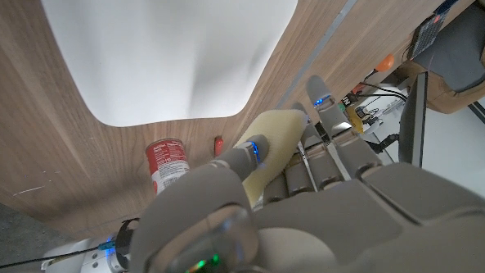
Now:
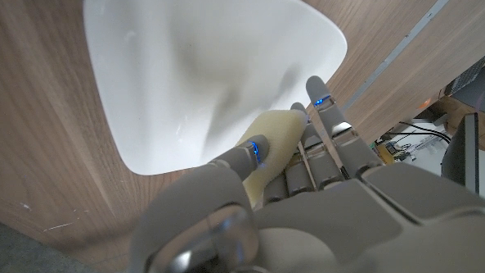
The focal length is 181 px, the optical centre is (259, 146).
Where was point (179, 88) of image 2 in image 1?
[138, 30]
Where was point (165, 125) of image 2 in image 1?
[128, 71]
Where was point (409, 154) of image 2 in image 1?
[377, 119]
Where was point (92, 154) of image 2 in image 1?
[54, 106]
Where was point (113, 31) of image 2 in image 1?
out of view
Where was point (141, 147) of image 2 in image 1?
[107, 96]
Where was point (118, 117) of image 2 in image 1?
[76, 59]
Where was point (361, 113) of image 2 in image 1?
[325, 69]
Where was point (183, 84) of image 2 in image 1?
[141, 25]
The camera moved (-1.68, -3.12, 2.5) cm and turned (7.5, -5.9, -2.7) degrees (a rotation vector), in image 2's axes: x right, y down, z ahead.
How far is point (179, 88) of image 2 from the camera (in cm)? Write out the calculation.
Same point in image 1: (138, 30)
Lens distortion: small, but non-square pixels can throw off triangulation
Depth by eye: about 16.1 cm
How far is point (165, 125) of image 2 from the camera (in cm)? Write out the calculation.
Same point in image 1: (128, 71)
Lens distortion: small, but non-square pixels can throw off triangulation
Depth by eye: about 18.3 cm
